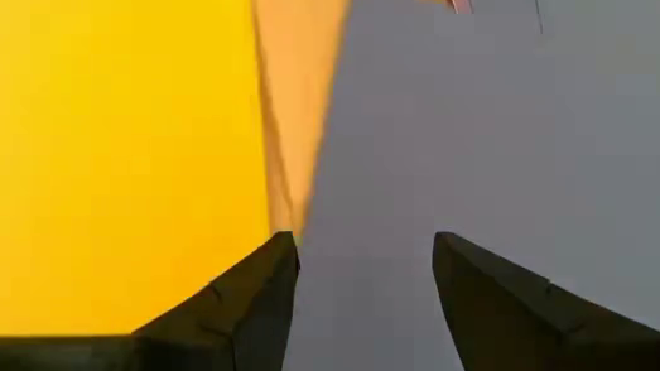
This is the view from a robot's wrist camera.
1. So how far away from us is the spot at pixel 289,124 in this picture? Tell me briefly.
Estimated at 16.0 centimeters.
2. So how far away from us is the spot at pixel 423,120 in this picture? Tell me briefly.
Estimated at 17.4 centimeters.
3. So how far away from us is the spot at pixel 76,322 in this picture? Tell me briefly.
Estimated at 13.0 centimeters.
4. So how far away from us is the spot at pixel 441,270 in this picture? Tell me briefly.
Estimated at 10.1 centimeters.
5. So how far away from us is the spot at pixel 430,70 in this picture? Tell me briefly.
Estimated at 18.0 centimeters.
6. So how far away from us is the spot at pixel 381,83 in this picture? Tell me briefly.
Estimated at 17.3 centimeters.
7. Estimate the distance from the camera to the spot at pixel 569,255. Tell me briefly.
I'd say 17.9 centimeters.
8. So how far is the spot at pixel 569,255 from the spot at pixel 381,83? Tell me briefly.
Close to 11.2 centimeters.
